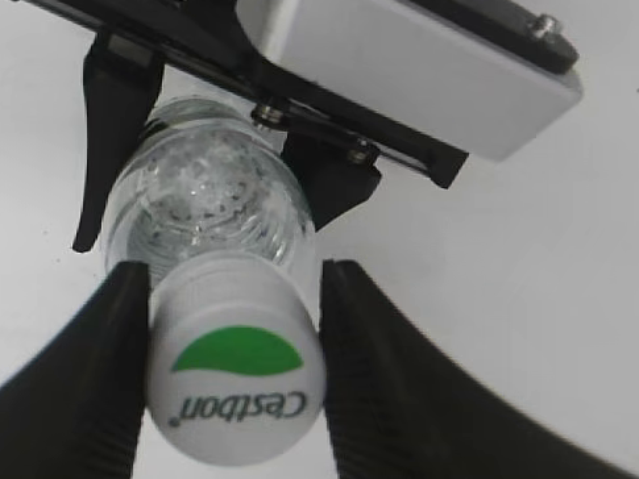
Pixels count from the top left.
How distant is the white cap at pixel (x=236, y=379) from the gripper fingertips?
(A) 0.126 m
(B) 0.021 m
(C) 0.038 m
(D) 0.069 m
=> B
